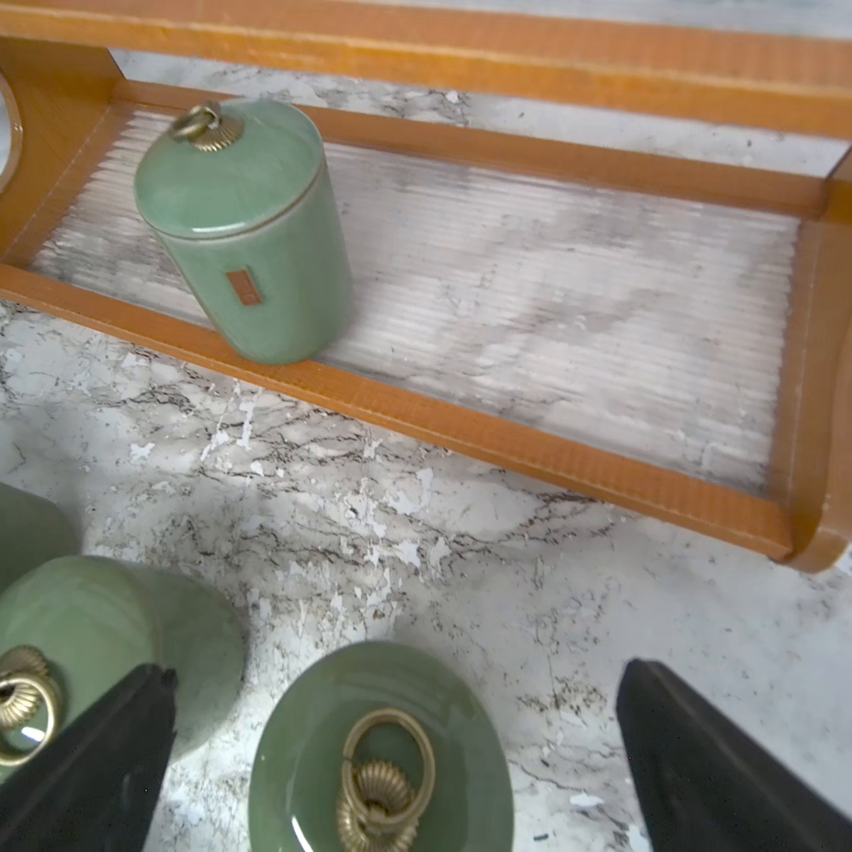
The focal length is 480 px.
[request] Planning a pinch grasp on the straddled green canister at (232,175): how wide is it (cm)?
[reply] approximately 7.0 cm
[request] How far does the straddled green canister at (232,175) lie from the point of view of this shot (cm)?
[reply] approximately 18.0 cm
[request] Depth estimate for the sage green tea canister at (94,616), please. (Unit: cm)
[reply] approximately 15.7 cm
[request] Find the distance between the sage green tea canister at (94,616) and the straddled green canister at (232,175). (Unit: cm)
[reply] approximately 15.3 cm
